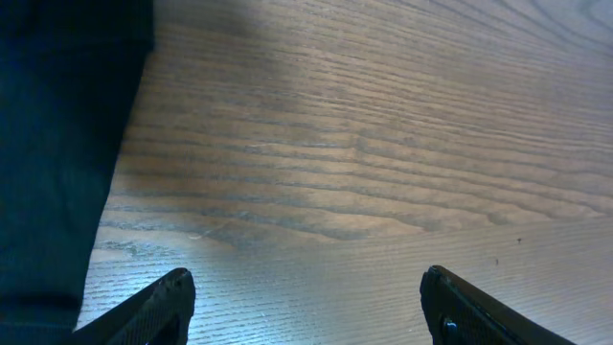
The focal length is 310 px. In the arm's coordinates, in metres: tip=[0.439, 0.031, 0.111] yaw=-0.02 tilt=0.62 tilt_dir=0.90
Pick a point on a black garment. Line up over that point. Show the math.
Black garment: at (78, 43)
Where the gripper would land: (234, 227)
Gap right in the picture ~ -0.088 m
Gap up in the picture ~ 0.104 m
Picture right, in the arm's axes = (cos(yaw), sin(yaw)) = (cos(-0.02), sin(-0.02)) = (1.000, -0.020)
Picture up, in the arm's axes = (-sin(yaw), cos(yaw)) = (0.020, 1.000)
Move = gap right * picture right + gap up * picture up = -0.088 * (1.000, -0.020) + 0.104 * (0.020, 1.000) = (-0.086, 0.106) m
New position = tip + move = (0.439, 0.031) + (-0.086, 0.106) = (0.353, 0.137) m
Length of the move = sqrt((-0.086)**2 + 0.106**2) = 0.136 m
Lined up to begin with (within 0.02 m)? 0.136 >= 0.02, so no
